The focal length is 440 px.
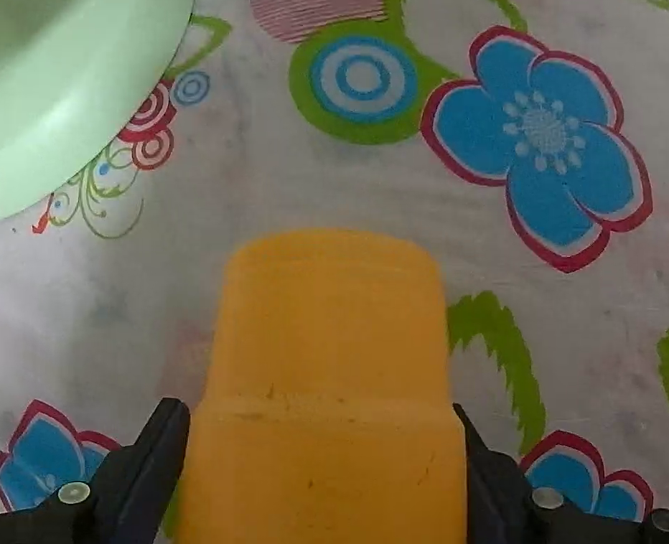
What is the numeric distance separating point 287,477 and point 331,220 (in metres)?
0.084

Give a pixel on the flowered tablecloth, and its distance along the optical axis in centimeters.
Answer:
(375, 193), 13.7 centimeters

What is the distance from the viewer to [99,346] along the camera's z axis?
13.3cm

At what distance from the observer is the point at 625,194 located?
13.2 cm

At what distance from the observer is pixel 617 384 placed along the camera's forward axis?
0.120 meters

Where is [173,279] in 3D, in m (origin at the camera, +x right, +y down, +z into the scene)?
(-0.052, 0.002, 0.136)

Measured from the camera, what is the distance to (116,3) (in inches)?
5.54

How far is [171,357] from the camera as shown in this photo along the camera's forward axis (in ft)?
0.431

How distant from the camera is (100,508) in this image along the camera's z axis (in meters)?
0.066

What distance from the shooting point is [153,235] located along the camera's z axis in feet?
0.457

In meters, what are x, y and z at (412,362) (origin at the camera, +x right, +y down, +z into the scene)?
(0.015, 0.017, 0.083)

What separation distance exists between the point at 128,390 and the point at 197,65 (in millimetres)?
122

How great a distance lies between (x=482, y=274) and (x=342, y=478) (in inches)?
3.25

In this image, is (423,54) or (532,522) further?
(423,54)

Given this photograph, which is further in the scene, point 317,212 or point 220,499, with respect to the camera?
point 317,212

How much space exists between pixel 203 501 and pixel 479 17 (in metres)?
0.184

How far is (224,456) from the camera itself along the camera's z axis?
2.93 inches

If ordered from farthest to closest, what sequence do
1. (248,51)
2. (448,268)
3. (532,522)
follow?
(248,51), (448,268), (532,522)

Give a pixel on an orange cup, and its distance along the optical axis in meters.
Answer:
(329,408), 0.075 meters
